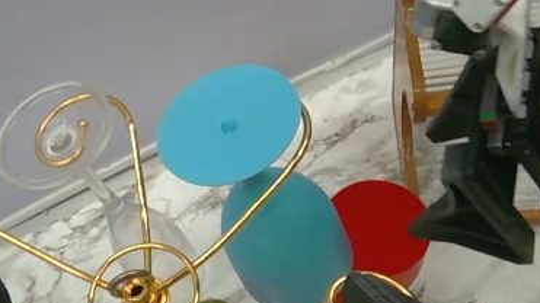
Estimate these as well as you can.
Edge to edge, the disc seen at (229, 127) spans 2.9 inches.
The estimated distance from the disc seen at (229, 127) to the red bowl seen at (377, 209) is 7.9 inches.
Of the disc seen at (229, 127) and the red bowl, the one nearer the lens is the disc.
